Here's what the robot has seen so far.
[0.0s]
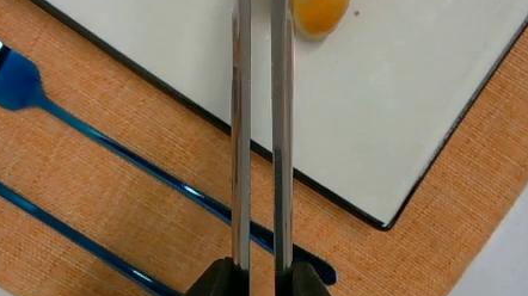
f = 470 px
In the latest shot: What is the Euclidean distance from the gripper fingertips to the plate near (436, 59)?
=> 12 cm
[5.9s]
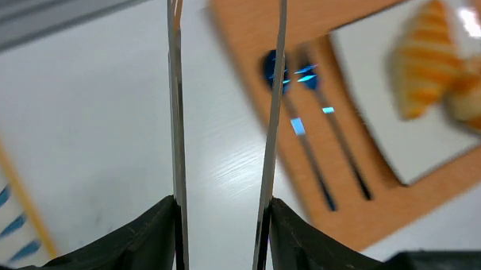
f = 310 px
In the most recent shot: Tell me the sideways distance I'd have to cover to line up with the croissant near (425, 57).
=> Right 23 cm
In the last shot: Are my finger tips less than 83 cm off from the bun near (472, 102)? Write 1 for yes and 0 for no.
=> 1
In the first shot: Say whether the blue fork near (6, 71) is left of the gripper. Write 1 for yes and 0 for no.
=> 1
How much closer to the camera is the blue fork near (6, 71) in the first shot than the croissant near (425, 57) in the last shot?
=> 17 cm
